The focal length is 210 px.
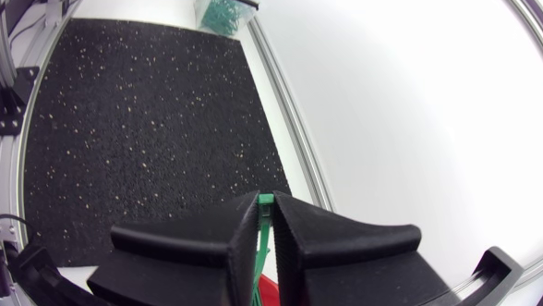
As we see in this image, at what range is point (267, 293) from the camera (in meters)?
0.29

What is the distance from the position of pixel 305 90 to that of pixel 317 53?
0.406 ft

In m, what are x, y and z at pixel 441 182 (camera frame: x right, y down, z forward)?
(0.375, 0.072, 0.348)

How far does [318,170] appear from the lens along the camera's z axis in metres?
0.58

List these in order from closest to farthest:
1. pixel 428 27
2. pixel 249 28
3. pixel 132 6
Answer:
pixel 428 27, pixel 132 6, pixel 249 28

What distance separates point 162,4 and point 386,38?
713 mm

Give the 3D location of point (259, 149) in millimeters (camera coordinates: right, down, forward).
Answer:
(-30, -9, 512)

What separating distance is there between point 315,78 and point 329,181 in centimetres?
30.8

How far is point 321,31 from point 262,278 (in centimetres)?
65.3

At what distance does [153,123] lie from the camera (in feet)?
1.21

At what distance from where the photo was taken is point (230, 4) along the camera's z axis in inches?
19.66

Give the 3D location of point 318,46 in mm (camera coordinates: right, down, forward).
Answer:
(145, -324, 575)

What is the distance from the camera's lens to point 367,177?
496 millimetres

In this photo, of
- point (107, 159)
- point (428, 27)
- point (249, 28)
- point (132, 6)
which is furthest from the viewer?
point (249, 28)

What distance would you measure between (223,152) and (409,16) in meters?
0.56

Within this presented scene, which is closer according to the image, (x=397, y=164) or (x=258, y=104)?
(x=397, y=164)

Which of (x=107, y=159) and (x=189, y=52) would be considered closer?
(x=107, y=159)

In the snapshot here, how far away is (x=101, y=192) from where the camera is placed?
0.26 m

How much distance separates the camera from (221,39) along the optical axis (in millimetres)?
600

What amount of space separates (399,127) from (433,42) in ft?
0.73

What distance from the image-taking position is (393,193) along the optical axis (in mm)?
441

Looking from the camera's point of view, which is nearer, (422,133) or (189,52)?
(422,133)

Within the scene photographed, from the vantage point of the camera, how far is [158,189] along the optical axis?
0.33m
